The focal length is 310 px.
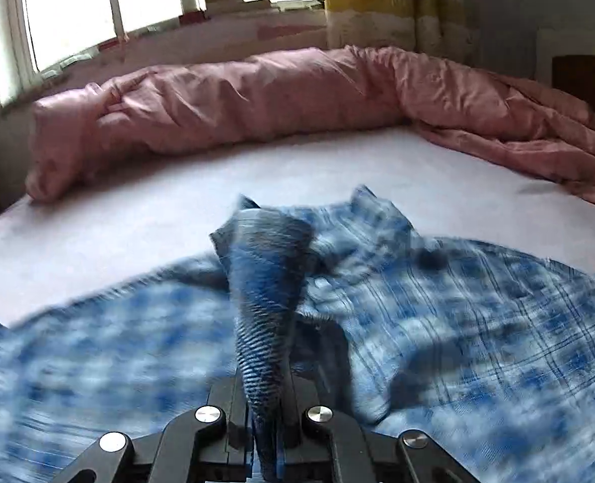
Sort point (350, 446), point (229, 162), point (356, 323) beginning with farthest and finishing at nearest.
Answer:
point (229, 162) > point (356, 323) > point (350, 446)

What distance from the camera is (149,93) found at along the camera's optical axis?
1.939ft

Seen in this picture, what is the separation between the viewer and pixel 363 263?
27.8cm

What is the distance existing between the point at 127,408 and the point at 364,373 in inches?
6.52

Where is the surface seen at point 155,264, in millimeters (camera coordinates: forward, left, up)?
(307, 152, -23)

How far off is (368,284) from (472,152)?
47.5 centimetres

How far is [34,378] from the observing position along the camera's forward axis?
17.2 cm

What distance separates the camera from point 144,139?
576mm

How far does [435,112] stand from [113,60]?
0.94 m

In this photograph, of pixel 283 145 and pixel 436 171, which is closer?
pixel 436 171

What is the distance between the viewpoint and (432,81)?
58.7 cm

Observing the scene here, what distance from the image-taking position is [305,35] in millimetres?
811

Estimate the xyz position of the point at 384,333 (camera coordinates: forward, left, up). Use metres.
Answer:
(0.210, -0.064, -0.065)

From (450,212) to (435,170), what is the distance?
0.15 m

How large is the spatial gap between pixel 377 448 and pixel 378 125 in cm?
72.7

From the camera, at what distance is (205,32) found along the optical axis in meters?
0.77

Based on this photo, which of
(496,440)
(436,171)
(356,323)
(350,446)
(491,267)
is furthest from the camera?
(436,171)

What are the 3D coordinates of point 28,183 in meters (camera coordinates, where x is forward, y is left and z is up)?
(0.546, 0.655, 0.170)

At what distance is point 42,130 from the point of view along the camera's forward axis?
18.41 inches

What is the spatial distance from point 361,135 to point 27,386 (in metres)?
0.70

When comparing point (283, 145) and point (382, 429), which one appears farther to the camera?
point (283, 145)

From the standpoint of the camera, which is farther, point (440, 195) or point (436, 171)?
point (436, 171)

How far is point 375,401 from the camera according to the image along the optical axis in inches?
6.72
